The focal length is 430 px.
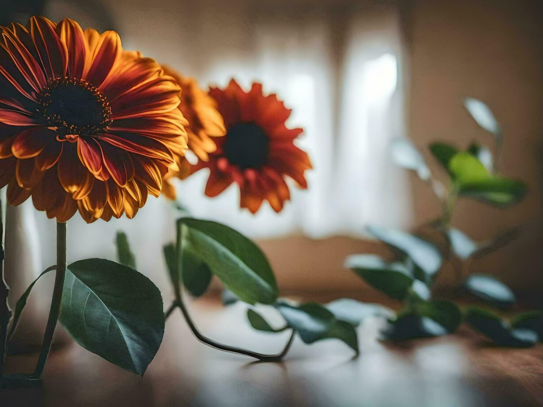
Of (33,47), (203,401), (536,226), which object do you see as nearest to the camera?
(33,47)

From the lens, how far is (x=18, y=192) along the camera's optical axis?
0.28 meters

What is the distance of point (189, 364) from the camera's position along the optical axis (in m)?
0.48

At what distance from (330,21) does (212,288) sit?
0.77 m

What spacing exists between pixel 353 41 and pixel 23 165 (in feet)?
3.38

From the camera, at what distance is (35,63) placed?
12.1 inches

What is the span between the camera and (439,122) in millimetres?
1167

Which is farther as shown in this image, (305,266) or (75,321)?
(305,266)

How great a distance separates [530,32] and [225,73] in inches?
32.1

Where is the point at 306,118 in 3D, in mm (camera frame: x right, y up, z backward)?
(96, 232, -1161)

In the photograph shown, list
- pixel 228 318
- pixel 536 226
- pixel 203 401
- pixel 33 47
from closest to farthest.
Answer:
1. pixel 33 47
2. pixel 203 401
3. pixel 228 318
4. pixel 536 226

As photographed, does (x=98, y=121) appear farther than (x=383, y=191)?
No

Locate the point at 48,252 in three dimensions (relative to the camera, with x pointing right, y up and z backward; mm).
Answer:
(-232, -51, -450)

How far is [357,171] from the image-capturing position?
46.1 inches

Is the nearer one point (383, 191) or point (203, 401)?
point (203, 401)

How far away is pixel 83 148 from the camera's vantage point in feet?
0.94

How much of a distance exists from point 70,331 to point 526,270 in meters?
1.14

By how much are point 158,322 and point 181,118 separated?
16 cm

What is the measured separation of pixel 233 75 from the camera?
1.14 m

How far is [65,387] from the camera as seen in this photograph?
16.0 inches

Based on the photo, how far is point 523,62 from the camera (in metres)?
1.12

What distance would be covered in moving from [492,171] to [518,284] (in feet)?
1.49

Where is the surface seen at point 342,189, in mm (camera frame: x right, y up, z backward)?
(196, 39, -1172)
